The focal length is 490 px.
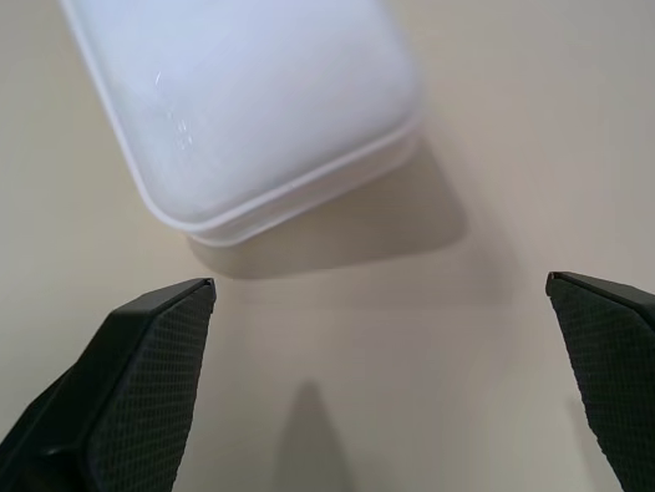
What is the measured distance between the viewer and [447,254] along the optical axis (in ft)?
0.506

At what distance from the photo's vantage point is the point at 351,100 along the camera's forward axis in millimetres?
120

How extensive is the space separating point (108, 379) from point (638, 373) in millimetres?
74

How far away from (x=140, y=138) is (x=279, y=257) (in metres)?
0.052

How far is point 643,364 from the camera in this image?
6.8 cm

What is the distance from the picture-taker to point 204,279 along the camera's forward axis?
0.333 feet

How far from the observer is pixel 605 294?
8.0 cm

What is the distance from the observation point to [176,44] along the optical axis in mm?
119

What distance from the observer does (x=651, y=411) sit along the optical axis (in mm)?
66

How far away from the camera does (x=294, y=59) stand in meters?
0.117

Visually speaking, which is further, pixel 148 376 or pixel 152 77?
pixel 152 77

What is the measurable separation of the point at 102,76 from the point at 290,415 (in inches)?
3.90

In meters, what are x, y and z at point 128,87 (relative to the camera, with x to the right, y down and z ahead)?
(-0.048, -0.039, 0.121)

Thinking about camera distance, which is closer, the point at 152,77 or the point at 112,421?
the point at 112,421

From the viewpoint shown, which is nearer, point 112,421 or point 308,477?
point 112,421

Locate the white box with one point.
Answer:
(242, 89)

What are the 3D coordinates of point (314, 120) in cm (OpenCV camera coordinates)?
(-0.3, -3.0, 11.8)
